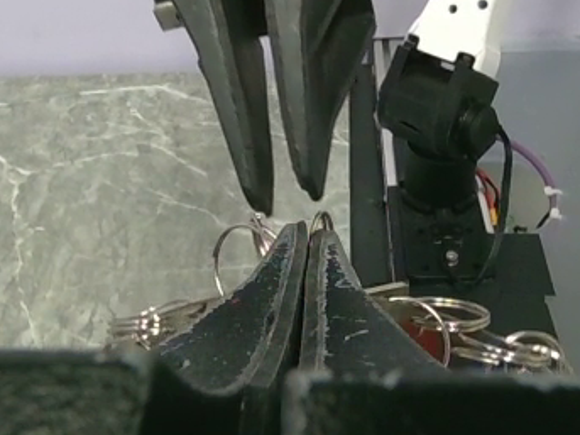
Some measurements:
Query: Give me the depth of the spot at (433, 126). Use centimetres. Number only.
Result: 48
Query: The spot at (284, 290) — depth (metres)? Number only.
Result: 0.11
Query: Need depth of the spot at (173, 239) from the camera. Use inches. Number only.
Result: 23
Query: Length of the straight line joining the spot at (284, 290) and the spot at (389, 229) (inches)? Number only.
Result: 18
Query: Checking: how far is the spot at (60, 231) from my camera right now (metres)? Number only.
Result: 0.61
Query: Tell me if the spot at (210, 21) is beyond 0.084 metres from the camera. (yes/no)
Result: yes
